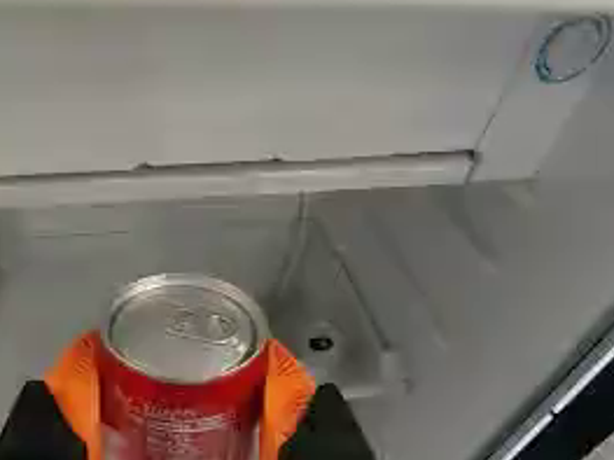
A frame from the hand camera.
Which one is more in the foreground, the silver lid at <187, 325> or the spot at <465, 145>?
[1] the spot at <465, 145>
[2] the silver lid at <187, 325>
2
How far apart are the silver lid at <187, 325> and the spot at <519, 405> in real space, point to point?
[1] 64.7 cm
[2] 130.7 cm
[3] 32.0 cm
3
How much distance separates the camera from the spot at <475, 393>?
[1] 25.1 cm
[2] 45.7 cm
2
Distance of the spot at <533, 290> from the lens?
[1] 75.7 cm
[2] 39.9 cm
2
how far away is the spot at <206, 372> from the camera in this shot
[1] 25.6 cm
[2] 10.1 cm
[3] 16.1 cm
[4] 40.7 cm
3
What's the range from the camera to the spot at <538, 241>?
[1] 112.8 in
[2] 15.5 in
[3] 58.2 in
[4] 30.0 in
2
